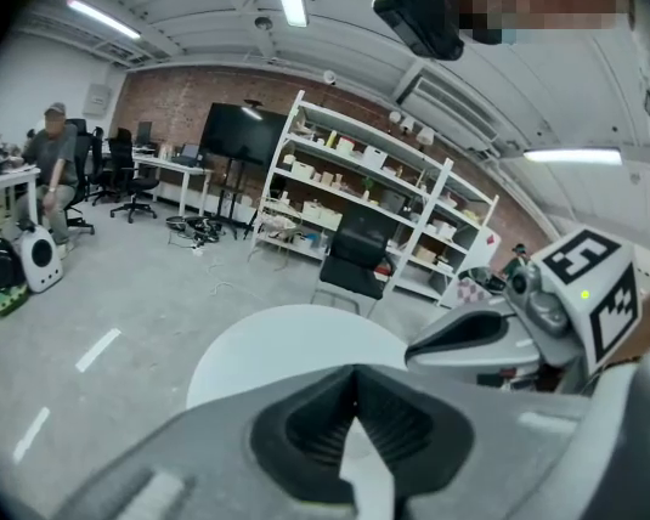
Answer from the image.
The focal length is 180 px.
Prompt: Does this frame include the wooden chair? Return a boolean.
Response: false

